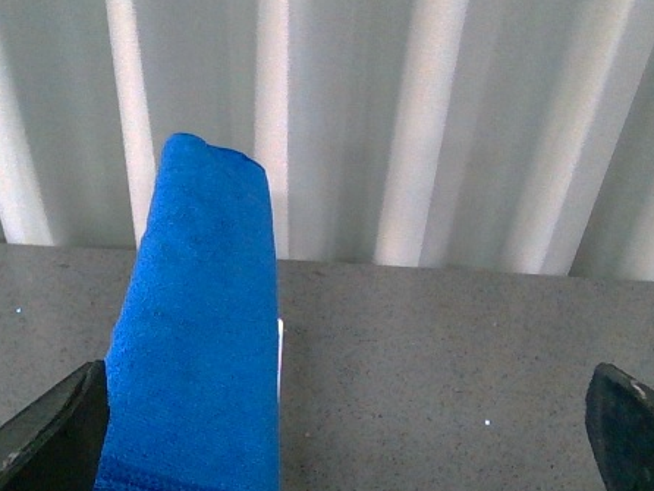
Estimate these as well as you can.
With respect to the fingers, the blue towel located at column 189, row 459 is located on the left.
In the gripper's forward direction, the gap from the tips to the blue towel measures 0.120m.
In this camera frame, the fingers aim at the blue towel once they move down.
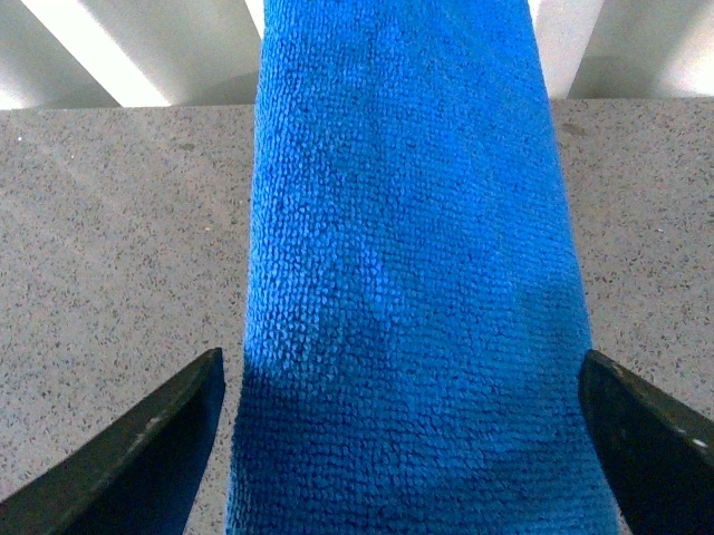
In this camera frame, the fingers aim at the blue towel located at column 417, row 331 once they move up.
